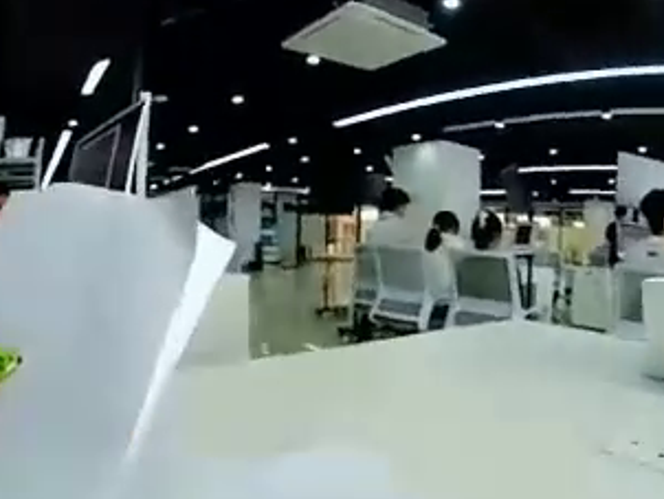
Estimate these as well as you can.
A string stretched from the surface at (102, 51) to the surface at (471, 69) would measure 14 ft.
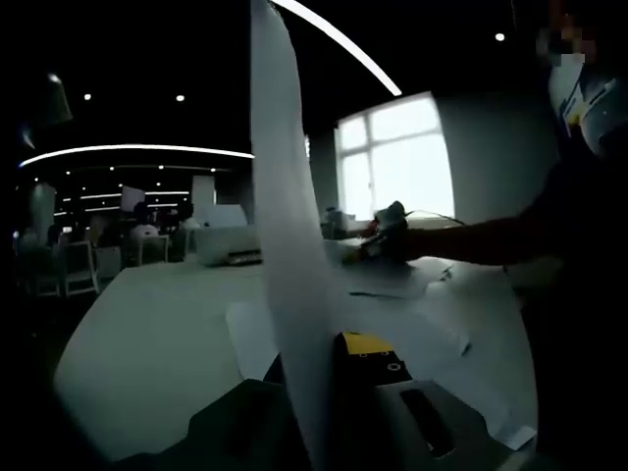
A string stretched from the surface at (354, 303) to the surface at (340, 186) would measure 10 ft.
